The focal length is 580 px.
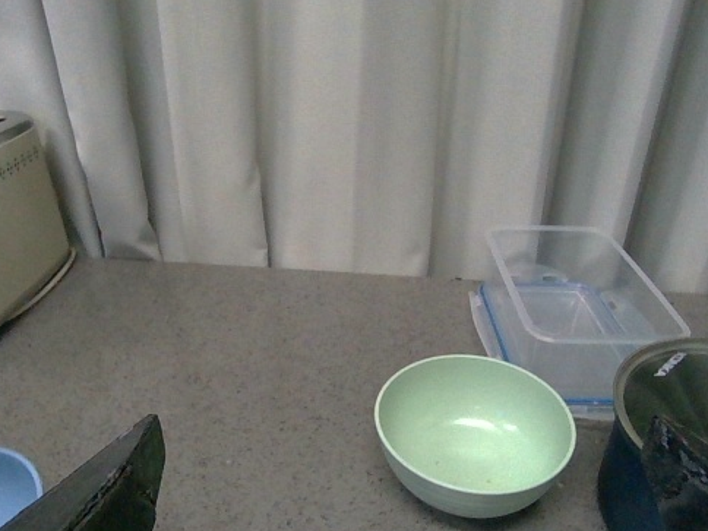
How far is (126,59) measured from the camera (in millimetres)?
619

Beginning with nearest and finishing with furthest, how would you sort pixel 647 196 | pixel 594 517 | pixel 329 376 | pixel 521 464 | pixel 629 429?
pixel 629 429, pixel 594 517, pixel 521 464, pixel 329 376, pixel 647 196

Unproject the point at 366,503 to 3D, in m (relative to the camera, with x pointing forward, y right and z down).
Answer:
(0.393, 0.009, 0.165)

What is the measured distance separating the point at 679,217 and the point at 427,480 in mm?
450

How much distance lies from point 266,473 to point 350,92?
0.371 m

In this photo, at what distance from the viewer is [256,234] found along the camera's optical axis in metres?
0.683

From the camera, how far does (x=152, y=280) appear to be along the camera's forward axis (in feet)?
2.246

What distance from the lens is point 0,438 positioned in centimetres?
45.4

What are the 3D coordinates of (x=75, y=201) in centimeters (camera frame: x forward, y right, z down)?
(69.0, -33.2, -7.6)

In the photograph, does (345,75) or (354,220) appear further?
(354,220)

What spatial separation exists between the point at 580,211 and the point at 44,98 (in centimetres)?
59.2

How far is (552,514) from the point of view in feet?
1.268

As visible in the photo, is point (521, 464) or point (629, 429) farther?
point (521, 464)

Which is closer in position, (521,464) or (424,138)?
(521,464)

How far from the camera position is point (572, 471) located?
41.9cm

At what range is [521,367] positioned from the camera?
472 mm

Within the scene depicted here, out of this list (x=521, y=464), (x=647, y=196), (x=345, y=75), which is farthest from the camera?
(x=647, y=196)

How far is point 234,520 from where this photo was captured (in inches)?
15.04

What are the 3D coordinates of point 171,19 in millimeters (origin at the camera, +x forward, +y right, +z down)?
(562, -173, -233)

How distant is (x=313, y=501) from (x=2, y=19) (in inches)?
22.05

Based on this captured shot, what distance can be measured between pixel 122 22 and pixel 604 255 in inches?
21.87

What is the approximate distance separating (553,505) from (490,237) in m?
0.282

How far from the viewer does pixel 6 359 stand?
0.548 metres
